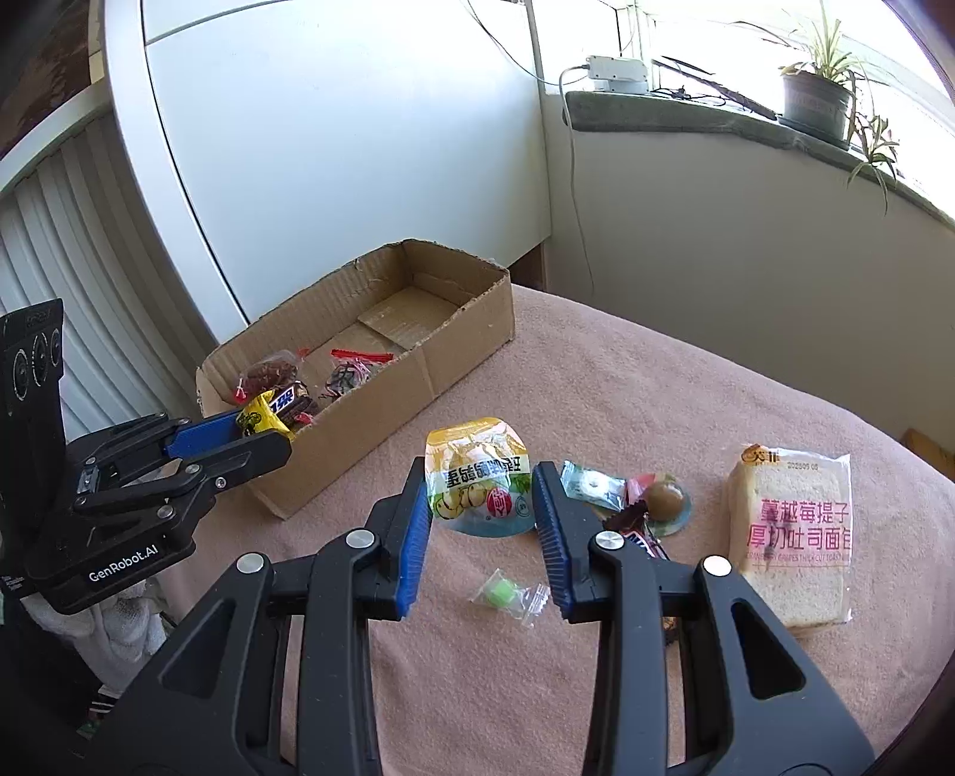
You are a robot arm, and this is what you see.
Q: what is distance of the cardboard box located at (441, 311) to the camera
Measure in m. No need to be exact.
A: 0.37 m
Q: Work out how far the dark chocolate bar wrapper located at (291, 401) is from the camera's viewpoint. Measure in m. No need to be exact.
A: 0.27 m
